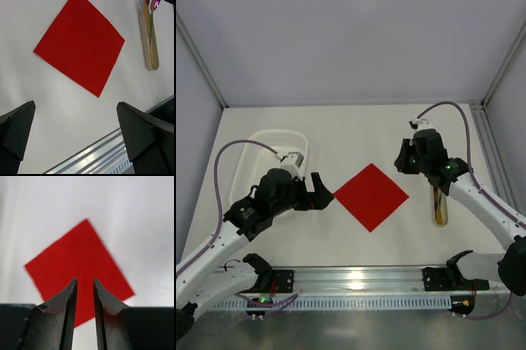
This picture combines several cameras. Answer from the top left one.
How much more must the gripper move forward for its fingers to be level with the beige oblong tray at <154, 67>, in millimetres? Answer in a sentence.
Along the gripper's pointing direction, the beige oblong tray at <154, 67> lies ahead of the fingertips by 279 millimetres.

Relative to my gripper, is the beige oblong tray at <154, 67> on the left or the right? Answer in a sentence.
Compared with the jaws, the beige oblong tray at <154, 67> is off to the right.

